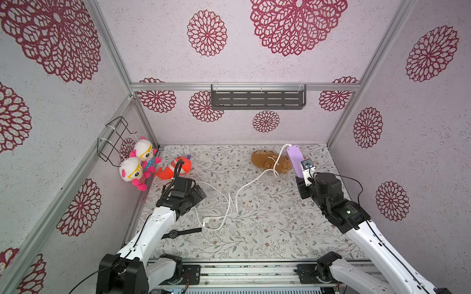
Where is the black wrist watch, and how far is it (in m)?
(174, 233), 0.861 m
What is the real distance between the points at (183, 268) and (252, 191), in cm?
49.3
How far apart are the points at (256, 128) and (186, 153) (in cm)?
48.9
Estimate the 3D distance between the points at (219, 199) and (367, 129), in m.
0.85
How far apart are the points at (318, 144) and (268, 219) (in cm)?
68.1
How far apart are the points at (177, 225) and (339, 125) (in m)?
1.10
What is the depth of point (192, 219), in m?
0.91
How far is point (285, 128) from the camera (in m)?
1.19
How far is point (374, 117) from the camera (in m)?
0.89
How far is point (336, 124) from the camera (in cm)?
114.3
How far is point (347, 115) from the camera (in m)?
1.07
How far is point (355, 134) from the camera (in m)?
1.03
